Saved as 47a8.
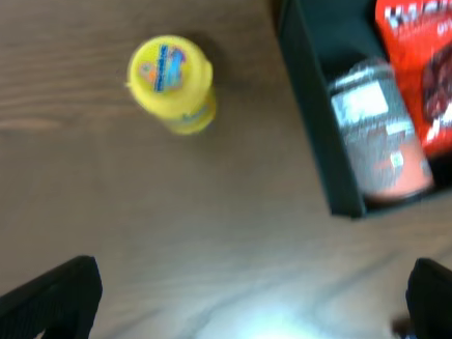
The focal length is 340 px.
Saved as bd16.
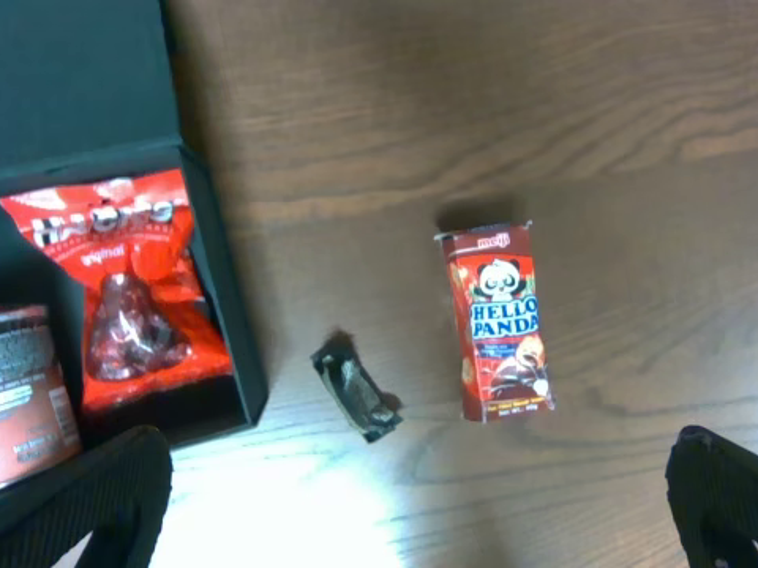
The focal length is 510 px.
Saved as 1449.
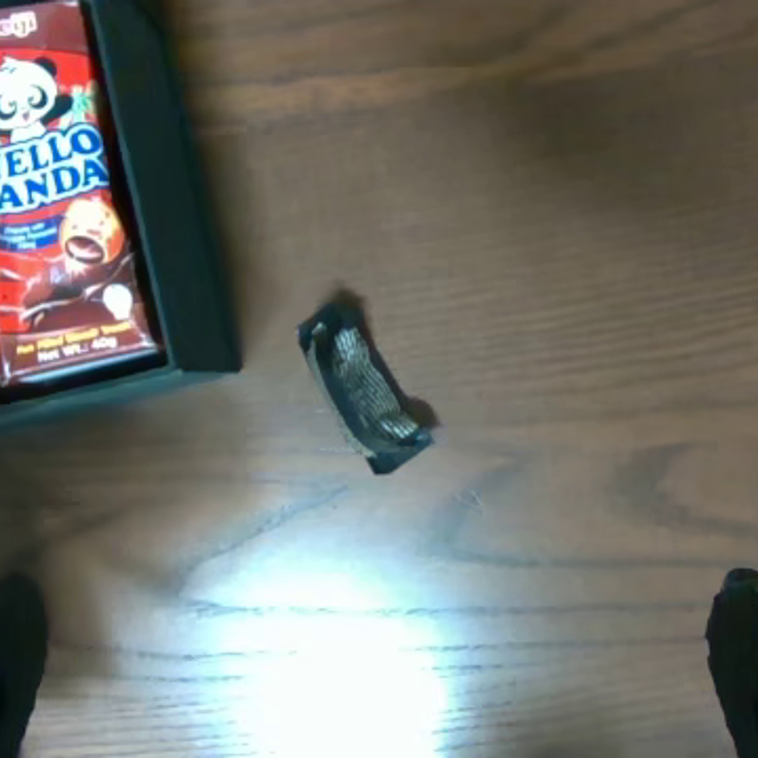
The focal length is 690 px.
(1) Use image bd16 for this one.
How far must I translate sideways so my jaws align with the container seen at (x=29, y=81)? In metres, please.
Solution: left 0.24
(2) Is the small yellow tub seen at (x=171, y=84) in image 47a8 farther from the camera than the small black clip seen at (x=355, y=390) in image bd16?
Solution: no
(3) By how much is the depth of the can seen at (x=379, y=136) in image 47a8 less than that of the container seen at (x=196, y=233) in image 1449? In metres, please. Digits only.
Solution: 0.07
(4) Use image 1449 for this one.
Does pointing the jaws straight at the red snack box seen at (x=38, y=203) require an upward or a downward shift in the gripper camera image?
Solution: up
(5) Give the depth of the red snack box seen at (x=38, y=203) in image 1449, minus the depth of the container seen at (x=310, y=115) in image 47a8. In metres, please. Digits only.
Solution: -0.04
